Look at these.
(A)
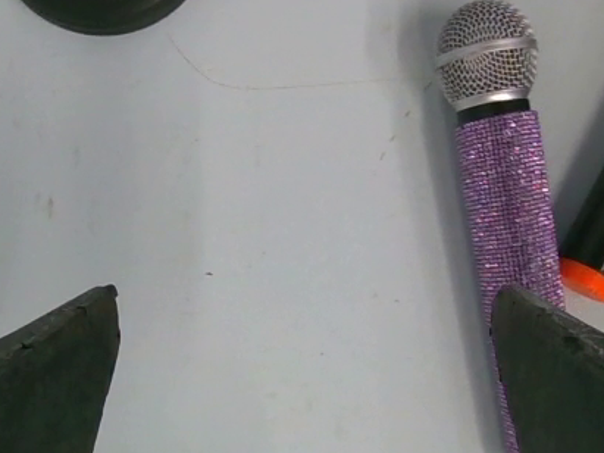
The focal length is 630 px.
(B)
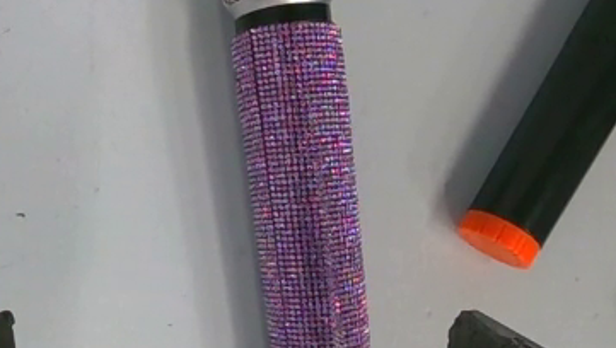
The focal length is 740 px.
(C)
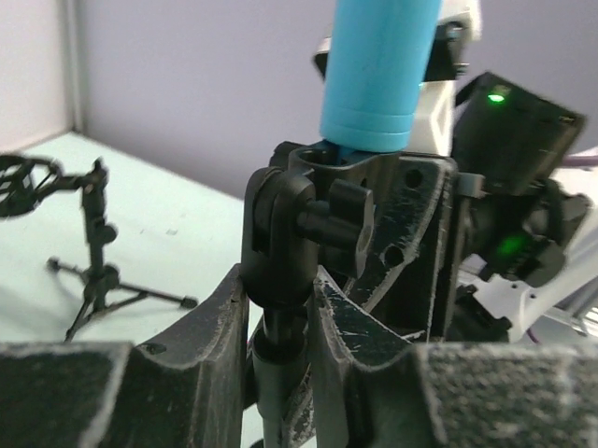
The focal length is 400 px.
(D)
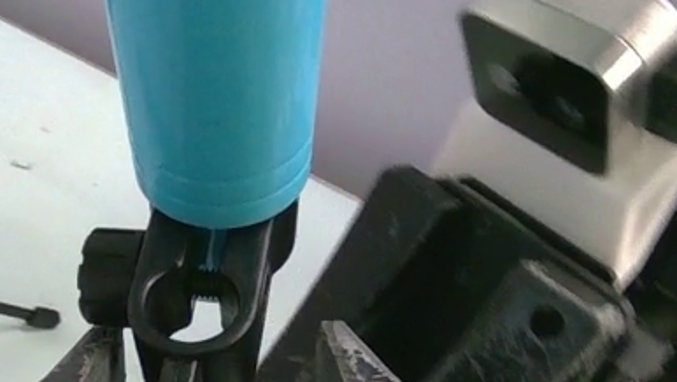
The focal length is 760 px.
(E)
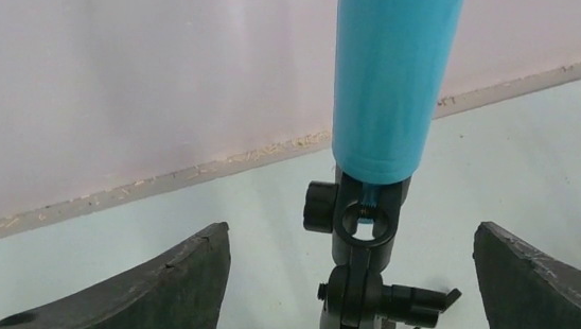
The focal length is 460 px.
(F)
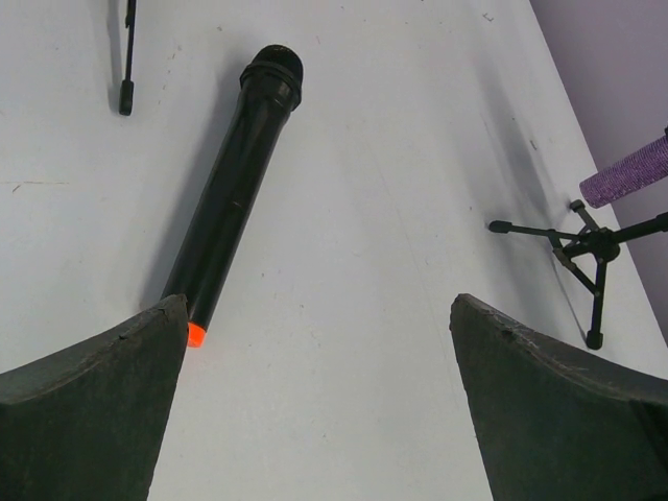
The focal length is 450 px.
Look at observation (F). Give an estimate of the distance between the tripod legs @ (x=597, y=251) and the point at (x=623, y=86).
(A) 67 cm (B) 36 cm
(B) 36 cm
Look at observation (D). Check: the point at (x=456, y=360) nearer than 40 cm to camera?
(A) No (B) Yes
(B) Yes
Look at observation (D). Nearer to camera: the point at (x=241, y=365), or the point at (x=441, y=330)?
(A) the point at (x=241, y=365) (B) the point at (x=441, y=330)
(A) the point at (x=241, y=365)
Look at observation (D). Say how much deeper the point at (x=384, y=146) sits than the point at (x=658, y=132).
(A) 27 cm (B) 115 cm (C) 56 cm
(C) 56 cm
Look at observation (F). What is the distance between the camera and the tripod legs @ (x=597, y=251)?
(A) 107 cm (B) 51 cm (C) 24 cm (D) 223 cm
(B) 51 cm
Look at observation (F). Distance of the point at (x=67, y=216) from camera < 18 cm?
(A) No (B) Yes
(A) No
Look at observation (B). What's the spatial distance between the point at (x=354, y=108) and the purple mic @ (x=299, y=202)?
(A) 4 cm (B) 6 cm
(B) 6 cm
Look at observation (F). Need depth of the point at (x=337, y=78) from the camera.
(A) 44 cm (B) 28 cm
(A) 44 cm
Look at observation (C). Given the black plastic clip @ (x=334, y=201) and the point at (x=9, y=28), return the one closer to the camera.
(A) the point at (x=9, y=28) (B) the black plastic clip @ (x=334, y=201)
(B) the black plastic clip @ (x=334, y=201)
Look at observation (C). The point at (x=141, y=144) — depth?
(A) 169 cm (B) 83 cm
(B) 83 cm
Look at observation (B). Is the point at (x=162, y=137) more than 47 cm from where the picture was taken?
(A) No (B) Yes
(A) No
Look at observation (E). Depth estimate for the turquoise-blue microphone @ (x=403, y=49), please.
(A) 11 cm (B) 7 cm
(A) 11 cm
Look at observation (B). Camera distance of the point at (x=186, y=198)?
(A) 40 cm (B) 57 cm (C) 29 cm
(C) 29 cm
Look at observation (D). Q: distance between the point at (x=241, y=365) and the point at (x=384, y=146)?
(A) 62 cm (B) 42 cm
(A) 62 cm
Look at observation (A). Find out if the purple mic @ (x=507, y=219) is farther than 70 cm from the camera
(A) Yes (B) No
(B) No
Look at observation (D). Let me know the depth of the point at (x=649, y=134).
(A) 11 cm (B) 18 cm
(B) 18 cm
